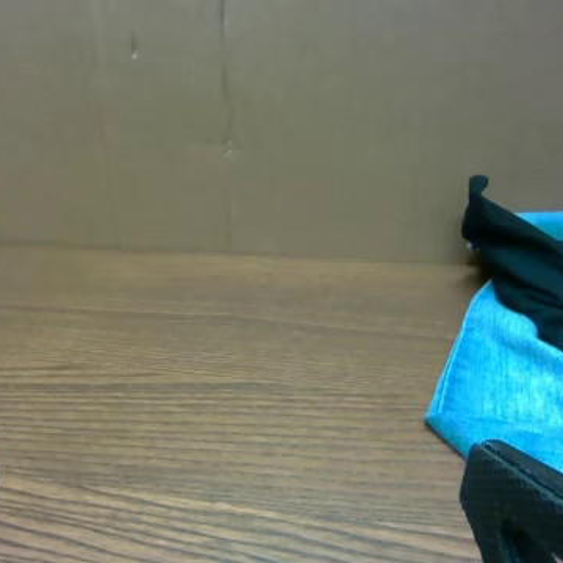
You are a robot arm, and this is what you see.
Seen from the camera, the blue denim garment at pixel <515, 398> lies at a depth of 375 mm.
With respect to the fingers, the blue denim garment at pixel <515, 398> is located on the right.
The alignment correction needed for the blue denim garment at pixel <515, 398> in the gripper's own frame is 213 mm right and 165 mm down.
